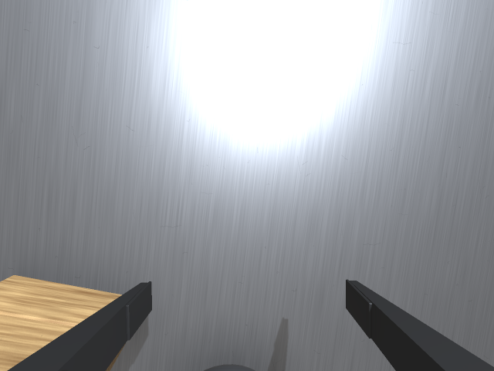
Question for the scene: gripper goes 10 mm ahead in its facing direction — is the block still beyond it?
[a] Yes [b] No
Answer: [a] Yes
my fingertips and the spot at pixel (458,22): how far apart?
[a] 620 mm [b] 1317 mm [c] 137 mm [d] 292 mm
Answer: [d] 292 mm
I want to know the distance between the gripper fingertips and the spot at pixel (272,189).
[a] 346 mm [b] 93 mm [c] 48 mm [d] 179 mm
Answer: [b] 93 mm
The spot at pixel (37,61) — depth?
[a] 753 mm [b] 353 mm [c] 165 mm
Answer: [c] 165 mm
Aligning with the block. Lateral correction? Vertical correction?
[a] 134 mm to the left / 25 mm up [b] 134 mm to the right / 25 mm down [c] 134 mm to the right / 25 mm up [d] 134 mm to the left / 25 mm down
Answer: [d] 134 mm to the left / 25 mm down
Where does the spot at pixel (37,61) lie vertically with respect to the gripper's line of approach, according to the wrist camera?
[a] 151 mm down [b] 151 mm up
Answer: [b] 151 mm up
Align with the spot at pixel (37,61): left or right?
[a] left [b] right
Answer: [a] left
